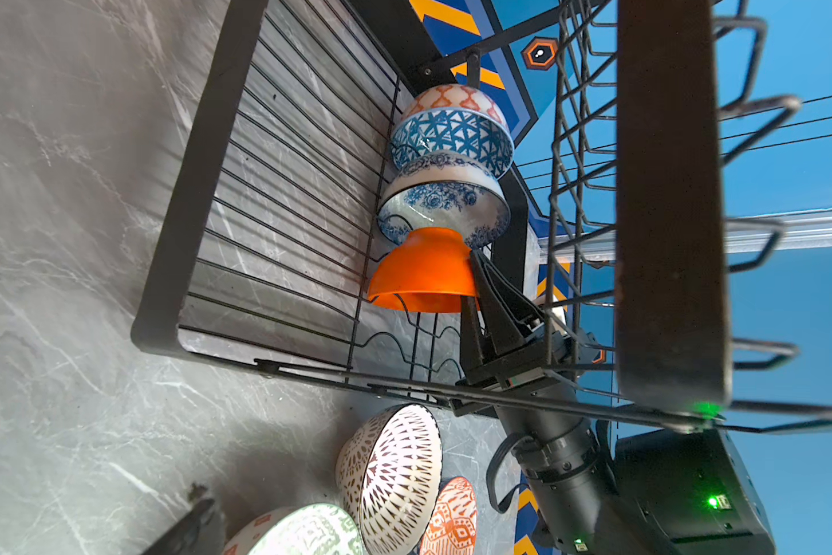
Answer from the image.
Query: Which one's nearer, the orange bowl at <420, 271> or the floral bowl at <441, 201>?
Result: The orange bowl, I think.
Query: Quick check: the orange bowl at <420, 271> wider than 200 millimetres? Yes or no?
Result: no
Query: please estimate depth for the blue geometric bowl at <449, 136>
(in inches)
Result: Roughly 12.9 inches from the viewpoint.
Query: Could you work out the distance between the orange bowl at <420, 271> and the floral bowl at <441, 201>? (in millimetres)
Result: Approximately 92 millimetres.
